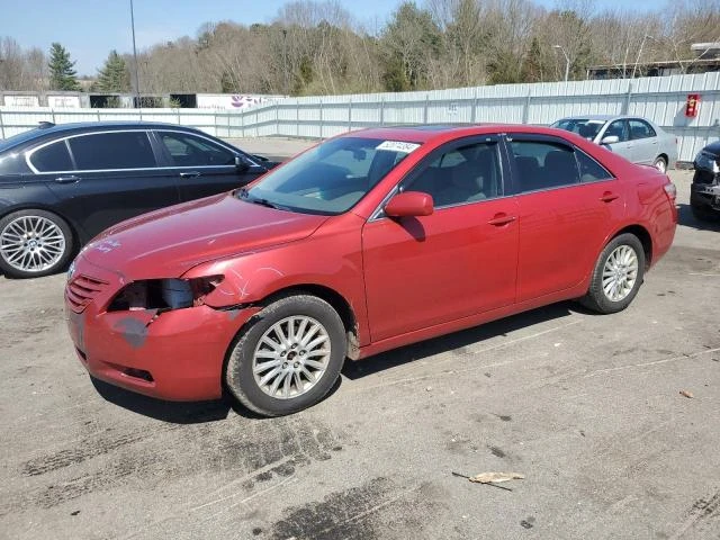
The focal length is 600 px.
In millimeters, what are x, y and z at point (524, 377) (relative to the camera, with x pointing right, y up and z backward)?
(1103, -719, -4027)

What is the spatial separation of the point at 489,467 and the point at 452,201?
174 cm

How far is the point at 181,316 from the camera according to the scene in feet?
10.2

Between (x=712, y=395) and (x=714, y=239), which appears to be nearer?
(x=712, y=395)

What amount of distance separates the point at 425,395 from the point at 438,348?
0.76 m

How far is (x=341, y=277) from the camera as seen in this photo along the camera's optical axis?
3490 millimetres

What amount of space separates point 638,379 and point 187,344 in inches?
114

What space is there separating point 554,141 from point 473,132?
2.73ft

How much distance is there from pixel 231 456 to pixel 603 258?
3330 mm

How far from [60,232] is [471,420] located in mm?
5164

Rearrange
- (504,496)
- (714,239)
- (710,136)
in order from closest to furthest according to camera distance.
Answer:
(504,496) < (714,239) < (710,136)

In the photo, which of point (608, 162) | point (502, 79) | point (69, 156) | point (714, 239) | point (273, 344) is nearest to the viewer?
point (273, 344)

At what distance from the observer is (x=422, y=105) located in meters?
25.9

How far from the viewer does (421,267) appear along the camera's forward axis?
3781 millimetres

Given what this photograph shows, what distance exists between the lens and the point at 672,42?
39.5 meters

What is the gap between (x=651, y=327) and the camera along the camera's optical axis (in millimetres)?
4922

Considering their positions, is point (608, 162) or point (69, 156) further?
point (69, 156)

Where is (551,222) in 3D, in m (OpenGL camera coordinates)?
(1.40, 0.35, -4.38)

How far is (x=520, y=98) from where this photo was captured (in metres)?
20.7

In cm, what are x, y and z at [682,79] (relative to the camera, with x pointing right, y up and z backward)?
(859, 508, -1603)

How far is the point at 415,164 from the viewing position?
12.7 feet

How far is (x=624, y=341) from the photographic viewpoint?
15.2 ft

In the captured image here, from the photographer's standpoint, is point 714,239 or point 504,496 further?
point 714,239
